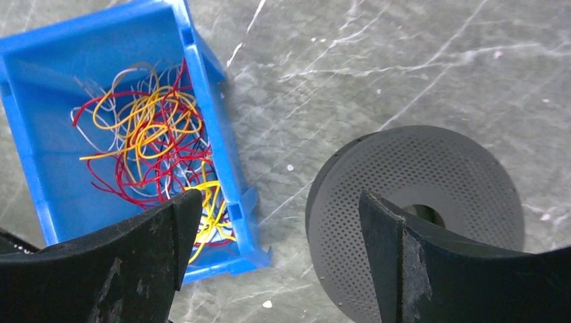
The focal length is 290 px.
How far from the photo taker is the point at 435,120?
33.0cm

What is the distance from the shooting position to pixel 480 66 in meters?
0.328

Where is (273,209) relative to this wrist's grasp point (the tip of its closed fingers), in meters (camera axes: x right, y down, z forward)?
(-0.014, 0.037, 0.183)

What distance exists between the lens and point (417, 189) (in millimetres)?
265

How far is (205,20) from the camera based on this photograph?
32.5 cm

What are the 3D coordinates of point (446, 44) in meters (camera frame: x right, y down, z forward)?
(0.175, -0.131, 0.327)

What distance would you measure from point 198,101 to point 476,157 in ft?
0.806

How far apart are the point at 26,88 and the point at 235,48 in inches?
7.44

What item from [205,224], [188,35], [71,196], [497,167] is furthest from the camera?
[205,224]

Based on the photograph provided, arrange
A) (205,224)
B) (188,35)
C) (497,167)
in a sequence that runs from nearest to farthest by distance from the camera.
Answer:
(188,35), (497,167), (205,224)

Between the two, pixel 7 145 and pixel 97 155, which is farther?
pixel 7 145

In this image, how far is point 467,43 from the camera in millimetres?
327

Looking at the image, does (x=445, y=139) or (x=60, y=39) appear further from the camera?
(x=445, y=139)

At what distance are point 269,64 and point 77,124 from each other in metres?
0.197

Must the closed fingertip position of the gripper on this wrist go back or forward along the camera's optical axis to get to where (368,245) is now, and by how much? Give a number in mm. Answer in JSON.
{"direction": "back", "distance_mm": 25}

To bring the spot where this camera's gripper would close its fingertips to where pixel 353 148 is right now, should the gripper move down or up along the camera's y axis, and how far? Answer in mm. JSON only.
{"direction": "up", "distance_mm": 29}

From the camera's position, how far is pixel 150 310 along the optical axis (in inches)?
3.65

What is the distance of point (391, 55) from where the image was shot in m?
0.327

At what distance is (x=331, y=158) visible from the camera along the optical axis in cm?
32.6

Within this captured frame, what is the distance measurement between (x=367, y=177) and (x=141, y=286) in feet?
0.697

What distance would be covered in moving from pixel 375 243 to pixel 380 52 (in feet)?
0.888

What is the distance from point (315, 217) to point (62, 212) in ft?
0.679

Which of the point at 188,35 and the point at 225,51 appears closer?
the point at 188,35

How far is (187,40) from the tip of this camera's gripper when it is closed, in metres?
0.146

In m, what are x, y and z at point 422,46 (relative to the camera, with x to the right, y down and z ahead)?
(0.148, -0.128, 0.327)

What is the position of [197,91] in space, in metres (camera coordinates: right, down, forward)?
(-0.069, -0.051, 0.217)

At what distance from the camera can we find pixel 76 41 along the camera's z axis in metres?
0.224
